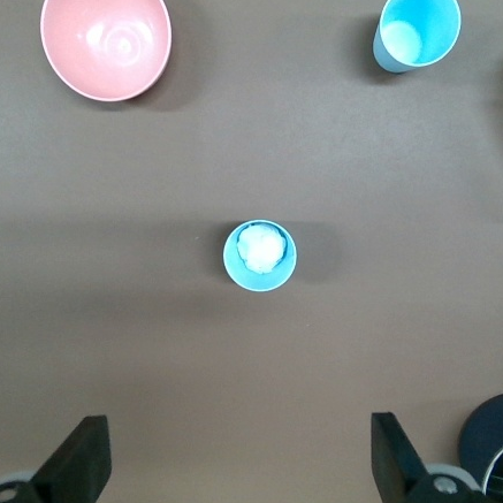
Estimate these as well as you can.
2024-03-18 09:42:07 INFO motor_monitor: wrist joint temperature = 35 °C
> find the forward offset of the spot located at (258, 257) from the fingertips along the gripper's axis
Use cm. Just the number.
37
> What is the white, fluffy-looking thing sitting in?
A small blue cup
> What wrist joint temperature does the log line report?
35 °C
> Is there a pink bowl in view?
Yes
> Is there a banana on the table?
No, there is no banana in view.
